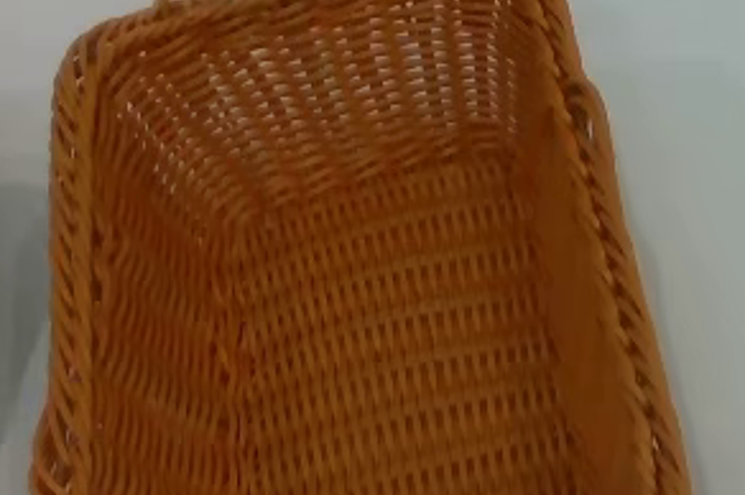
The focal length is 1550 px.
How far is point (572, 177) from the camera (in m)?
0.52
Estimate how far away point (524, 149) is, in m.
0.61
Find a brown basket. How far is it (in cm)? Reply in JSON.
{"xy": [343, 327], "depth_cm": 60.0}
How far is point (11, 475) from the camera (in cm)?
59.4
